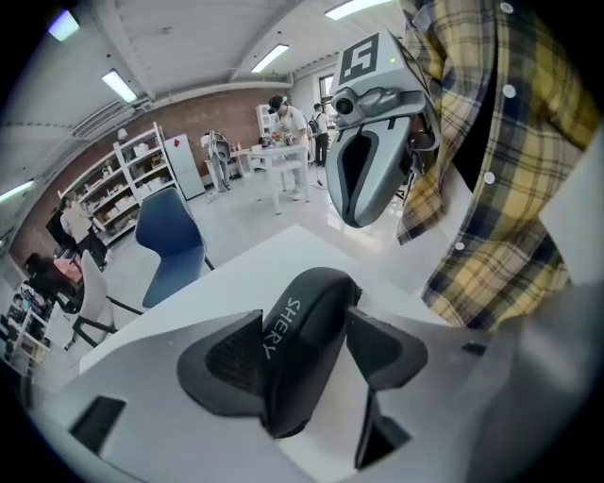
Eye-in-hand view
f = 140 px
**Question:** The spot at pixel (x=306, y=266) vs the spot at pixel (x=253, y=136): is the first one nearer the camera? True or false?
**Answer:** True

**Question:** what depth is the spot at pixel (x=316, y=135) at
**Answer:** Roughly 2.98 m.

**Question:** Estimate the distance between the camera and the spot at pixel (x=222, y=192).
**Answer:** Around 2.83 m.

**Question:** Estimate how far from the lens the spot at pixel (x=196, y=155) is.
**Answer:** Roughly 2.77 m from the viewpoint.

